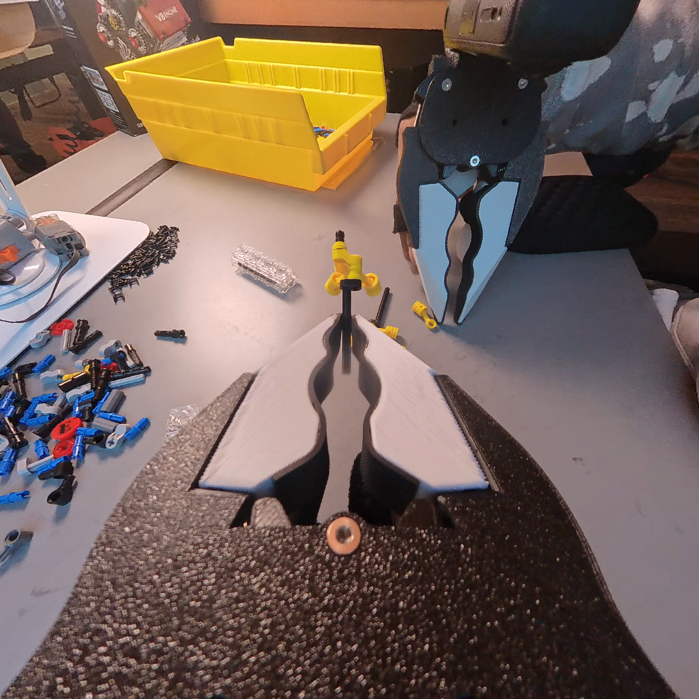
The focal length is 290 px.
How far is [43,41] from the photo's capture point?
50.12 inches

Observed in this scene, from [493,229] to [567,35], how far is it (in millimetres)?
109

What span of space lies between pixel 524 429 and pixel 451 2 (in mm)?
248

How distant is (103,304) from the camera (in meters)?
0.266

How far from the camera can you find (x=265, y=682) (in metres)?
0.038

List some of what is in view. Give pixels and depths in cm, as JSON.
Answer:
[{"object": "yellow crank-and-piston assembly", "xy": [350, 272], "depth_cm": 14.8}, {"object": "black axle", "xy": [346, 302], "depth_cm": 14.9}, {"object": "white board", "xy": [94, 234], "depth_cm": 32.4}, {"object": "yellow bin", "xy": [245, 113], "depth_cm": 32.6}]

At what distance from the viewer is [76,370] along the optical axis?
0.224 m

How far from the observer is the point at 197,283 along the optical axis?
0.921ft

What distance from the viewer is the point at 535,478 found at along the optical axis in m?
0.066

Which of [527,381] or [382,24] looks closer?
[527,381]

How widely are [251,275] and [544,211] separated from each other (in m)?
0.309

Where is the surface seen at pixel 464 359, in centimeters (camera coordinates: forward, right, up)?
(22.6, 8.9, -0.7)

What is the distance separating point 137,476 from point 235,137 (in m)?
0.381

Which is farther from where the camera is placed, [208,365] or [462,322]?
[462,322]

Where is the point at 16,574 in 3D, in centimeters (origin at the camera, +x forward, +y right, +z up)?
(15.1, -17.1, -11.6)

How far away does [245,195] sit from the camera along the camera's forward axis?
1.242 feet

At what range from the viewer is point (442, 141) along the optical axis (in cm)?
18.0

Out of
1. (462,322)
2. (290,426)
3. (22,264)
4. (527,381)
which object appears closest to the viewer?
(290,426)
